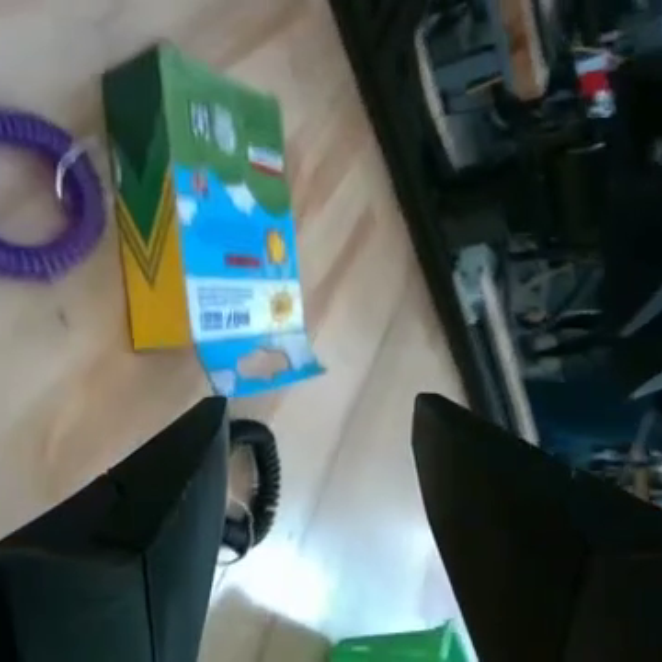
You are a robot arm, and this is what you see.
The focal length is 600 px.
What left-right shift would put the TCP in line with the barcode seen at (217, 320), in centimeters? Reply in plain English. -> The lateral move that lines the hand up with the barcode seen at (217, 320) is 3.0 centimeters to the left.
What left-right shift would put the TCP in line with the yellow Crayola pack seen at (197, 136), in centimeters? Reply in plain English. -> The lateral move that lines the hand up with the yellow Crayola pack seen at (197, 136) is 3.8 centimeters to the left.
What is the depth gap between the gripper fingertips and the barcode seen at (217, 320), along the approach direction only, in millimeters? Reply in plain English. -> Along the tool axis, the barcode seen at (217, 320) sits beyond the tool tip by 89 millimeters.
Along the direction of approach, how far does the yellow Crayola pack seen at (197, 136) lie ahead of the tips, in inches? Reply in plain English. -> The forward distance from the fingertips along the gripper's pointing direction to the yellow Crayola pack seen at (197, 136) is 4.5 inches.
